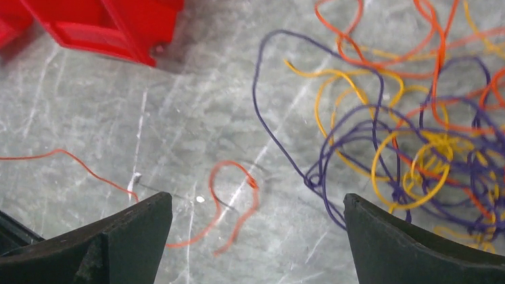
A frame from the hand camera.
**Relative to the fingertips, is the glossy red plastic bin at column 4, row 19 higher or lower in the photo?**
higher

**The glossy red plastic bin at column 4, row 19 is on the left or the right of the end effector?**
left

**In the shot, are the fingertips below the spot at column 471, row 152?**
yes

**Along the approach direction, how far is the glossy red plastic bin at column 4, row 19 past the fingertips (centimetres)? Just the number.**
23.0

